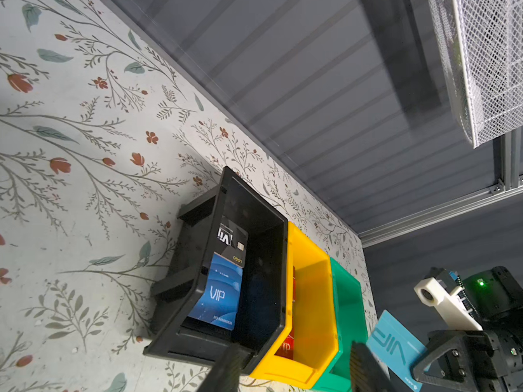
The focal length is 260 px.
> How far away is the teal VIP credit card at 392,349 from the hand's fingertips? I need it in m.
0.299 m
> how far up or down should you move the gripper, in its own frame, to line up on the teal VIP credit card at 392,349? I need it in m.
down: 0.215 m
